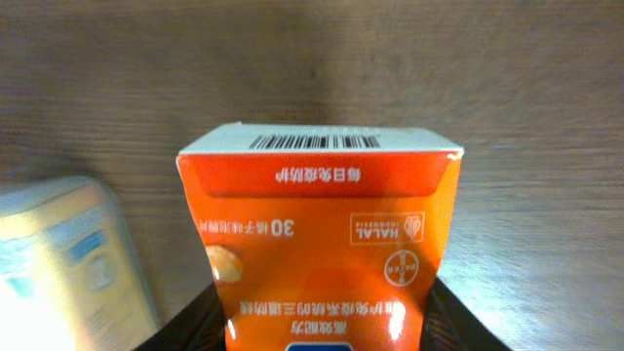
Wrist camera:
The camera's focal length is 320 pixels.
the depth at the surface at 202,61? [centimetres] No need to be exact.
15 cm.
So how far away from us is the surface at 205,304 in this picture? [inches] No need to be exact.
3 in.
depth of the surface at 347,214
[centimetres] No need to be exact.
7 cm.
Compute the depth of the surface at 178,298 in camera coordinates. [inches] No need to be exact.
7 in.
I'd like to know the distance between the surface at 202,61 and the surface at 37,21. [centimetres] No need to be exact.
8 cm.
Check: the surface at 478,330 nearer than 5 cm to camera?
No.
